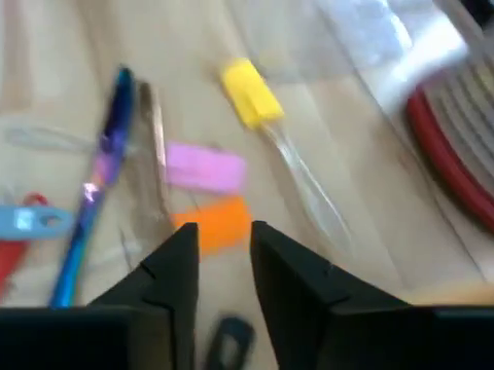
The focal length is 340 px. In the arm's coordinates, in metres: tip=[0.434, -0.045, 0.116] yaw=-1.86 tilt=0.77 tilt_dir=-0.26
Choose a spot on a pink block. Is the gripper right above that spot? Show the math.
Pink block: pixel (204, 169)
Going straight down, the gripper lands at: (220, 289)
Offset right in the picture ≈ -0.011 m
Offset up in the picture ≈ 0.087 m
Picture right, in the arm's axes = (cos(yaw), sin(yaw)) = (cos(-1.86), sin(-1.86)) = (-0.285, -0.958)
Picture up, in the arm's axes = (-sin(yaw), cos(yaw)) = (0.958, -0.285)
Move = offset right × picture right + offset up × picture up = -0.011 × (-0.285, -0.958) + 0.087 × (0.958, -0.285) = (0.086, -0.014) m
Target = tip + move = (0.434, -0.045) + (0.086, -0.014) = (0.520, -0.059) m
Distance to move = √(0.086² + (-0.014)²) = 0.087 m
Lined up (within 0.02 m)? 0.087 ≥ 0.02, so no
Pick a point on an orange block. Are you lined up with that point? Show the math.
Orange block: pixel (217, 223)
Going straight down, the gripper lands at: (220, 289)
Offset right in the picture ≈ -0.002 m
Offset up in the picture ≈ 0.046 m
Picture right, in the arm's axes = (cos(yaw), sin(yaw)) = (cos(-1.86), sin(-1.86)) = (-0.285, -0.958)
Picture up, in the arm's axes = (-sin(yaw), cos(yaw)) = (0.958, -0.285)
Move = offset right × picture right + offset up × picture up = -0.002 × (-0.285, -0.958) + 0.046 × (0.958, -0.285) = (0.045, -0.011) m
Target = tip + move = (0.434, -0.045) + (0.045, -0.011) = (0.479, -0.056) m
Distance to move = √(0.045² + (-0.011)²) = 0.046 m
Lined up (within 0.02 m)? 0.046 ≥ 0.02, so no
